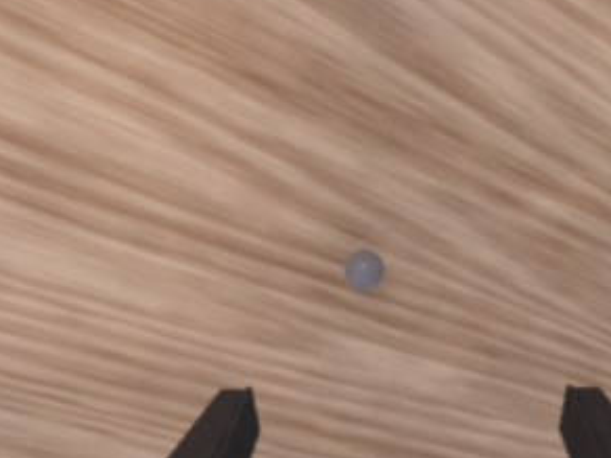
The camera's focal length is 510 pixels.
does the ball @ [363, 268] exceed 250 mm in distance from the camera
Yes
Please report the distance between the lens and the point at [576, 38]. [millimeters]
295 mm
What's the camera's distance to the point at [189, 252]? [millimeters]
343 mm
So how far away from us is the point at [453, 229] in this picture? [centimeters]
33.5 cm
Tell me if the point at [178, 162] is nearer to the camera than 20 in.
Yes
